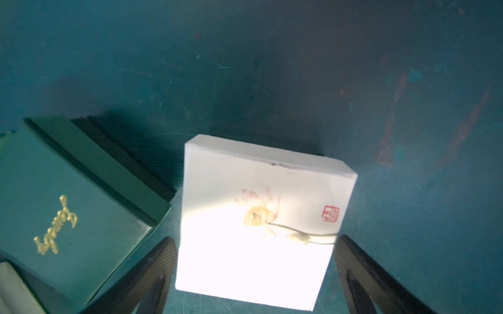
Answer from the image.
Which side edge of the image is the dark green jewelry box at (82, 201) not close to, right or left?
Right.
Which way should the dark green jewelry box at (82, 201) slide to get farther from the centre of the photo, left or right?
Left.
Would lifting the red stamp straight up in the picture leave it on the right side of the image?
Yes.
